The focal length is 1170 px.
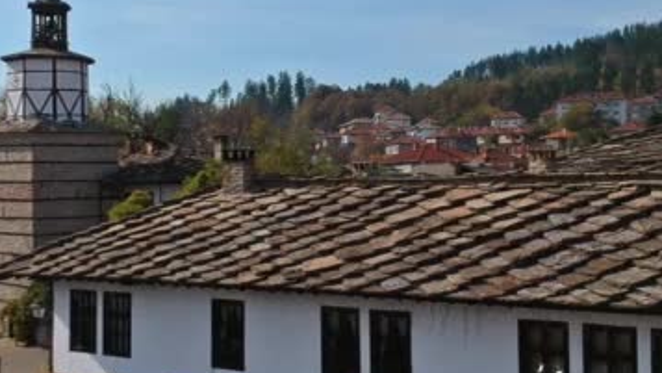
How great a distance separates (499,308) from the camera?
15.2 meters

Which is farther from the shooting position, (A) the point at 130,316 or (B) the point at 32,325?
(B) the point at 32,325

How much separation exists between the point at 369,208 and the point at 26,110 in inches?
1037

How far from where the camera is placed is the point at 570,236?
15.5m

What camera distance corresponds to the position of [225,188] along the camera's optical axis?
72.3ft

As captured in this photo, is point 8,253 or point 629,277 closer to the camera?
point 629,277

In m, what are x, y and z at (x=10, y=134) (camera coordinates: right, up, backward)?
(-11.45, 1.85, -41.51)

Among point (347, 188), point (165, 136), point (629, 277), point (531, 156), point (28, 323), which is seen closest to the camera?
point (629, 277)

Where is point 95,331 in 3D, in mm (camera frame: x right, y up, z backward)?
(-3992, -2450, -19849)

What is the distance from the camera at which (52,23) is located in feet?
142

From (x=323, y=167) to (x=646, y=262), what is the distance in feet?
127

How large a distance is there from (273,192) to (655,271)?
8.74 metres

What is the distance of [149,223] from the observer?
2098cm

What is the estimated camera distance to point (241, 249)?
18.3 metres

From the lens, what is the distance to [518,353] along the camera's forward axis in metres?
15.2

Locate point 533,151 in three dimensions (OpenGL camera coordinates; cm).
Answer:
(483, 84, -2803)

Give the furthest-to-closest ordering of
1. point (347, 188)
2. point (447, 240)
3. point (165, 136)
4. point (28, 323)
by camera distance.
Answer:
point (165, 136)
point (28, 323)
point (347, 188)
point (447, 240)

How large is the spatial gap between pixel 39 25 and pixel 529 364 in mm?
31939

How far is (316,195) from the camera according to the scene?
66.3ft

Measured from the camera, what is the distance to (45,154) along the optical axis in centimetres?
4153

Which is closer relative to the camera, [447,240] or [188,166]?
[447,240]

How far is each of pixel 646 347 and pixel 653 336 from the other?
0.16m

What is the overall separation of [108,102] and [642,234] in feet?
221
